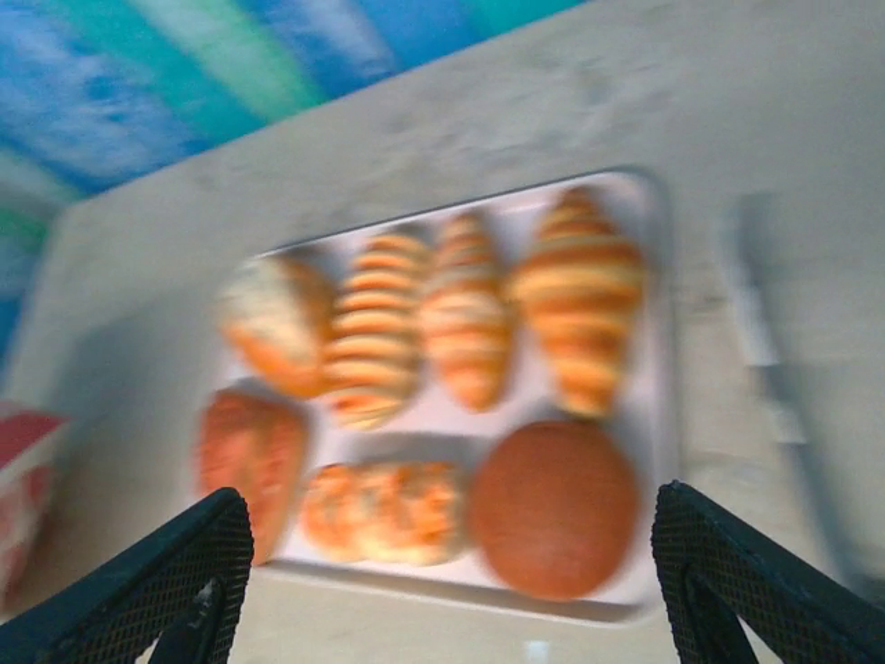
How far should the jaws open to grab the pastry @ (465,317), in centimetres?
5.5cm
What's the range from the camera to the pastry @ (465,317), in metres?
0.334m
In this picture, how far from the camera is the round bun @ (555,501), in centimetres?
26.2cm
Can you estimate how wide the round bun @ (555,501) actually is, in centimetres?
8.7cm
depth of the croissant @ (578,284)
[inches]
11.8in
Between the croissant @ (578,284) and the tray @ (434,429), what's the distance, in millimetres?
138mm
